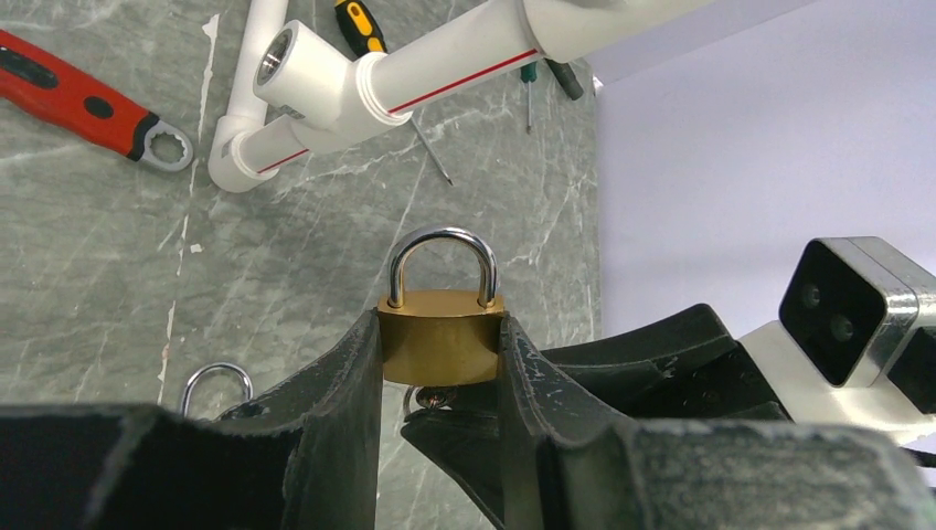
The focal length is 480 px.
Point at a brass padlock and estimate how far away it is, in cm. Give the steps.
Position in the image: (439, 325)
Edges: (378, 306), (503, 306)
Apparent size = 503 - 378 = 125 px
Real size: about 3.7 cm
Depth = focal length * real size / apparent size = 480 * 3.7 / 125 = 14.2 cm
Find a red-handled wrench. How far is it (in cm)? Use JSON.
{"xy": [46, 87], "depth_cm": 25.8}
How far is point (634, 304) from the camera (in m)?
0.778
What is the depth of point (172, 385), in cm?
29.9
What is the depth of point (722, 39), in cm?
75.2
